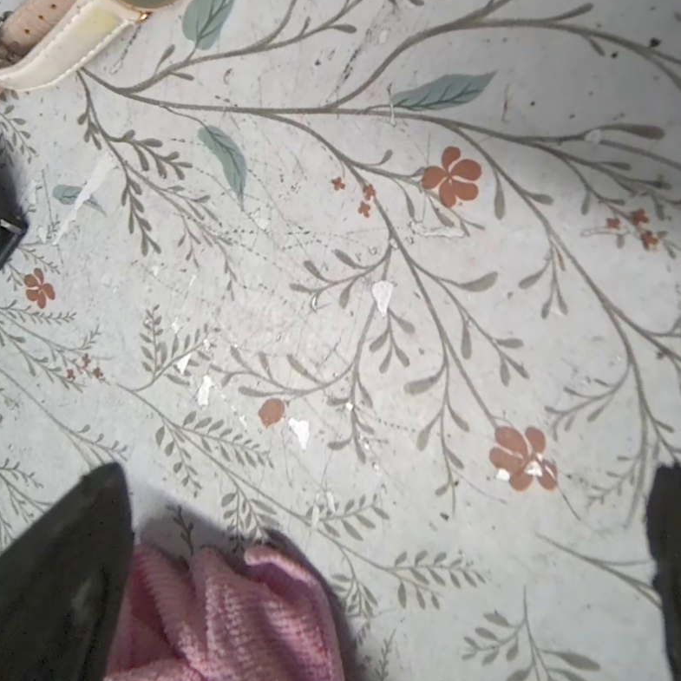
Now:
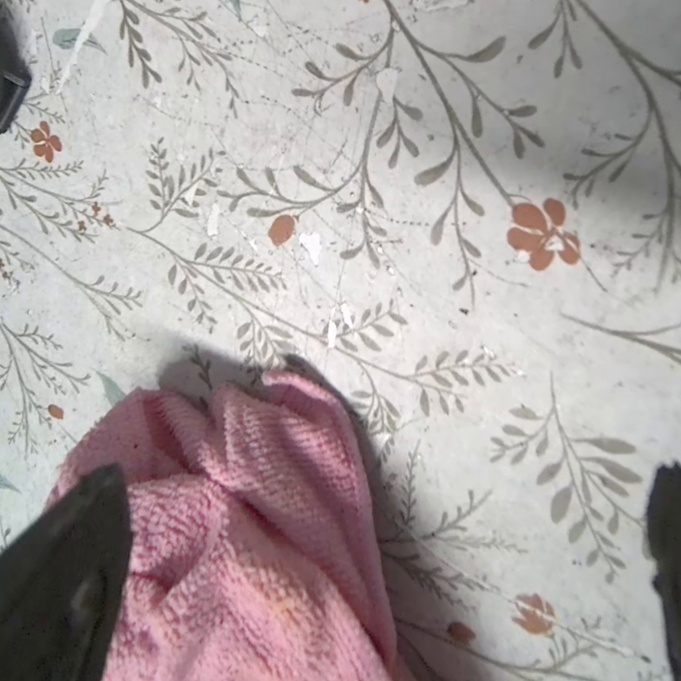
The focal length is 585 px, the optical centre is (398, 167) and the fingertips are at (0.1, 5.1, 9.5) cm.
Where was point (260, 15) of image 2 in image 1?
[262, 209]
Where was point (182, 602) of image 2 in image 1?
out of view
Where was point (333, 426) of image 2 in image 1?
[312, 611]
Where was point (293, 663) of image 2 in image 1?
out of view
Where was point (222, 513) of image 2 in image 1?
out of view
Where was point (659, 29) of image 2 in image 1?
[640, 292]
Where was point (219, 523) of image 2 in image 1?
out of view
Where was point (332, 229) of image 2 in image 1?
[321, 419]
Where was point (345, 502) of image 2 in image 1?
out of view
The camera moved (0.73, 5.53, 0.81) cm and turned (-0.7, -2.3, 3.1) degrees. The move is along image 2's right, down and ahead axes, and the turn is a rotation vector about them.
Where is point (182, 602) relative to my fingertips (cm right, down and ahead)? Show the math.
Same point in image 1: out of view, so can't triangulate
Estimated depth ≈ 15.2 cm
Right of the camera ≈ -5.6 cm
Down from the camera ≈ 10.6 cm
From the fingertips = (right, down, depth) - fingertips = (-5.6, 10.6, 15.2) - (0.1, 5.1, 9.5) = (-5.7, 5.5, 5.7) cm
If I closed now, would that point be between the fingertips? no
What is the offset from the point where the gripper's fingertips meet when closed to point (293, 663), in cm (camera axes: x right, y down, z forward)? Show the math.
Same point in image 1: out of view, so can't triangulate
Estimated depth ≈ 15.6 cm
Right of the camera ≈ -2.8 cm
Down from the camera ≈ 12.4 cm
From the fingertips = (right, down, depth) - fingertips = (-2.8, 12.4, 15.6) - (0.1, 5.1, 9.5) = (-2.9, 7.3, 6.1) cm
If I closed now, would that point be between the fingertips? no
